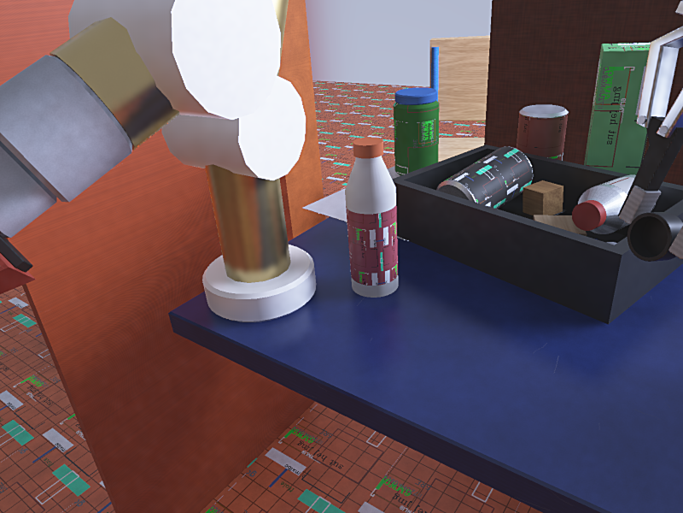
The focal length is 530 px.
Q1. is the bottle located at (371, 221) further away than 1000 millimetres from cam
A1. No.

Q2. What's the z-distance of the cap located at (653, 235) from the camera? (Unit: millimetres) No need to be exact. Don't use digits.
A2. Two hundred ninety-nine millimetres.

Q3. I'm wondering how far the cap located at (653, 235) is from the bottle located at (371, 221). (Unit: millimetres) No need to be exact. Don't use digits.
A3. Two hundred seventy-eight millimetres.

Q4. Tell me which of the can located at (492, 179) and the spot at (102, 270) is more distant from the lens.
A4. The spot at (102, 270).

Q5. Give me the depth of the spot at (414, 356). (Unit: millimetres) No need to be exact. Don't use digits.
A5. Four hundred eighty-four millimetres.

